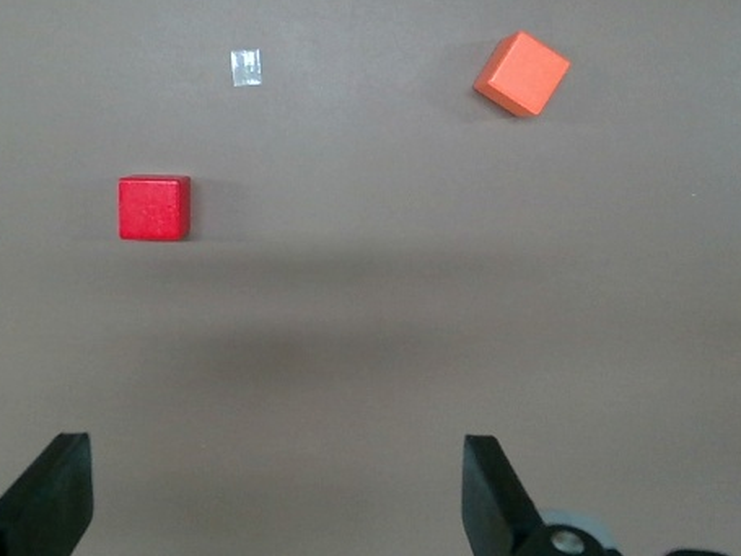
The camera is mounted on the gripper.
### For someone facing the camera, would it be right to tell them the orange-red cube at (521, 74) is on their right compared to the red block at (153, 202)?
no

### Where would the red block at (153, 202) land, top or bottom, once the image is given a quarter-turn counterclockwise?
bottom

### Relative to the orange-red cube at (521, 74), is steering to the right a move away from or toward it?
toward

